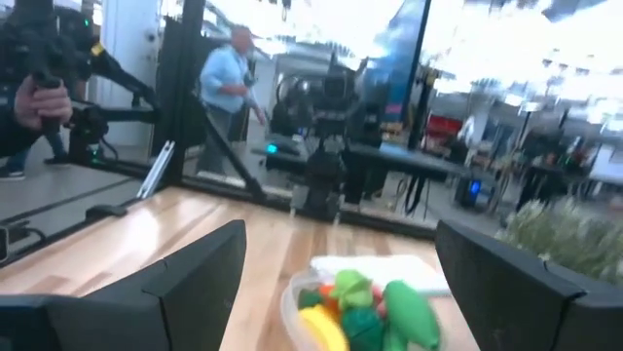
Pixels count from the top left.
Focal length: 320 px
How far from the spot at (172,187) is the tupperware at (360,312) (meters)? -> 0.578 m
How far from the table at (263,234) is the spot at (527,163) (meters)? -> 4.634 m
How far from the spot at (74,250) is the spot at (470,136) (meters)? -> 4.610 m
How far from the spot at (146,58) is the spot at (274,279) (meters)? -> 3.938 m
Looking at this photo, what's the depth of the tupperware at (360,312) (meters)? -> 0.346 m
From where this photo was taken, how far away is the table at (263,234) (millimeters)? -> 613 mm
